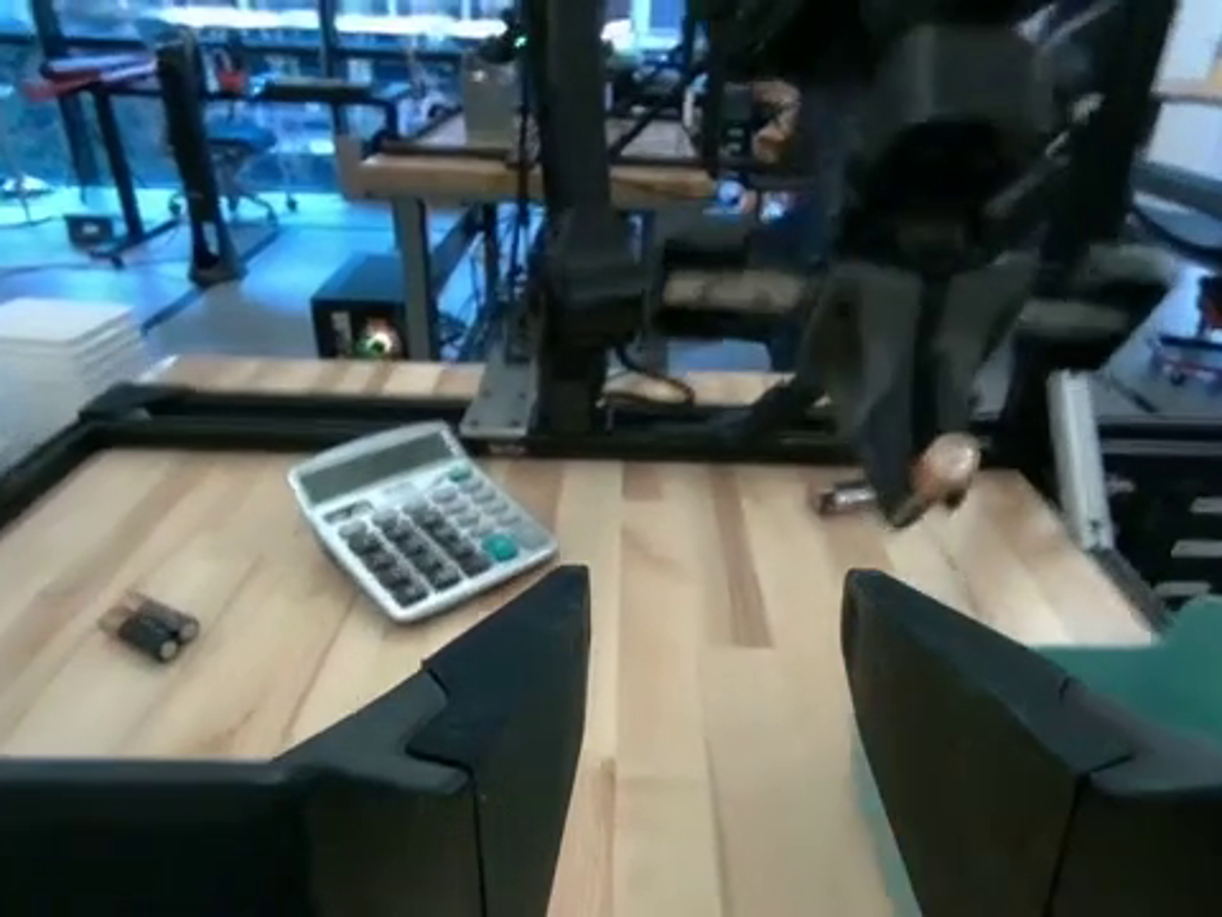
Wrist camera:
From the image, the width of the grey keyed calculator is estimated at 4.6 inches.
Along the camera's viewing axis, the grey keyed calculator is 20.5 inches out.
